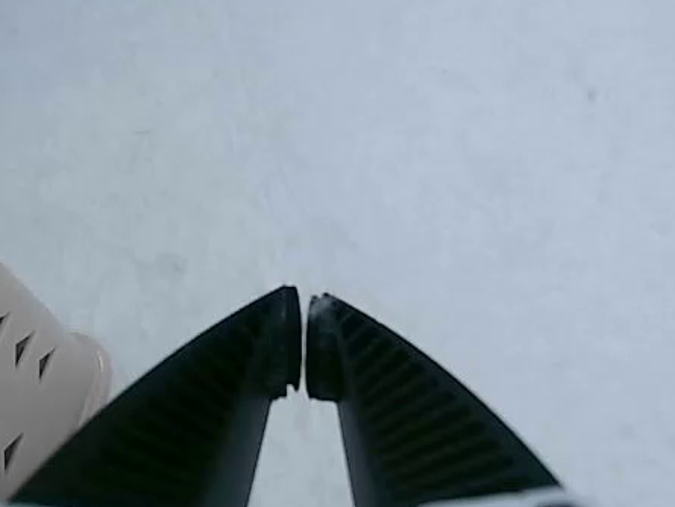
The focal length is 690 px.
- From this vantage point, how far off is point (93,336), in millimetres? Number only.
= 270
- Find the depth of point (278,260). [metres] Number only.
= 0.279
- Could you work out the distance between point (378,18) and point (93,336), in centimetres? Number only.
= 19.6
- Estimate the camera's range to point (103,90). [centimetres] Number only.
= 32.1
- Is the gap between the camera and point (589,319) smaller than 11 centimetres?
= nope
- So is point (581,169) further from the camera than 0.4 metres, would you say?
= nope
